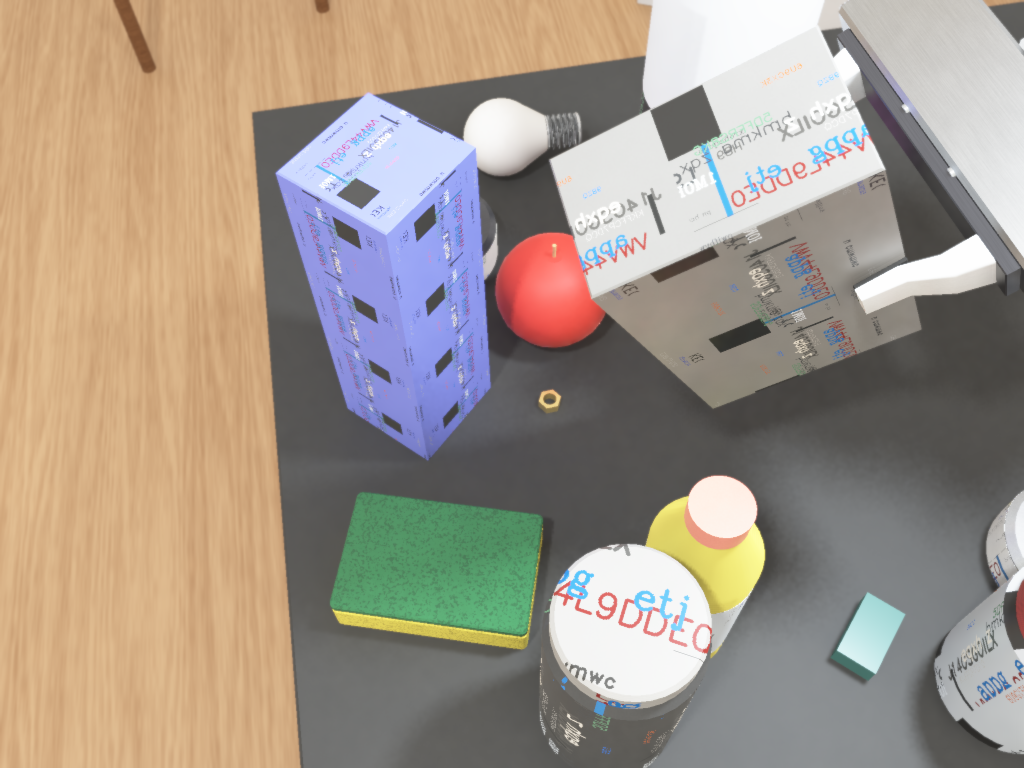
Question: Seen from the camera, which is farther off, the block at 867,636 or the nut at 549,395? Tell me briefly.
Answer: The nut is further away.

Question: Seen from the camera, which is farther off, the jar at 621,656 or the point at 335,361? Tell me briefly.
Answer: The point at 335,361 is further away.

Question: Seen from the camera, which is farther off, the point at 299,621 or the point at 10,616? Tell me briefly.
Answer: The point at 10,616 is further away.

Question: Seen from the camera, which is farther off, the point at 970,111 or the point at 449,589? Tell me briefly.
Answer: The point at 449,589 is further away.

